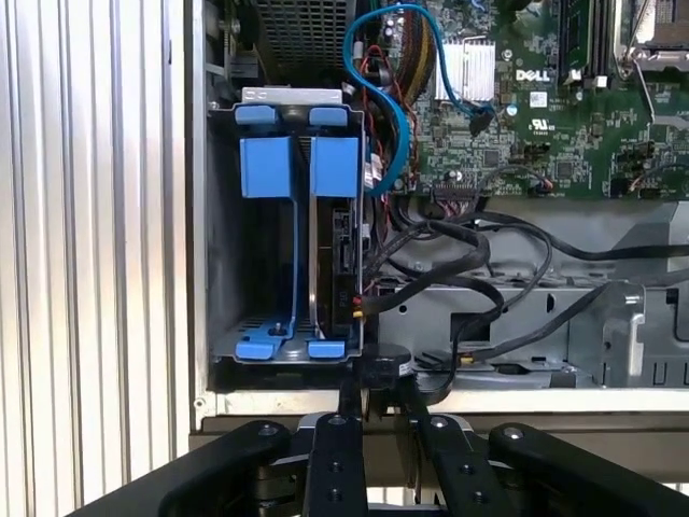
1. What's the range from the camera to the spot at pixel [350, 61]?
Approx. 9.0 inches.
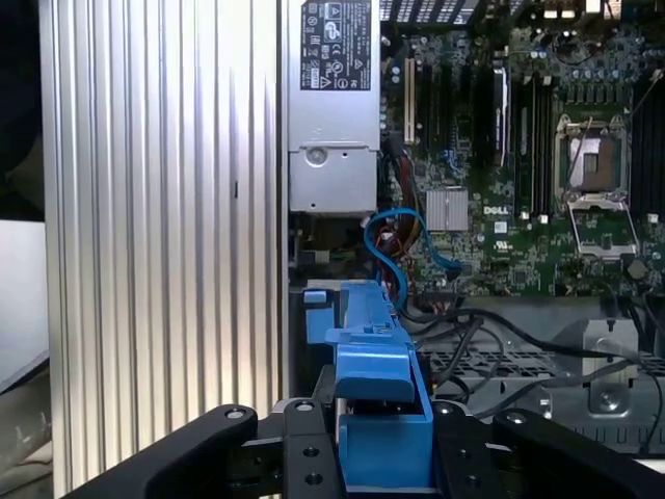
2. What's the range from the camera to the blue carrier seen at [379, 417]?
Approx. 4.4 inches.
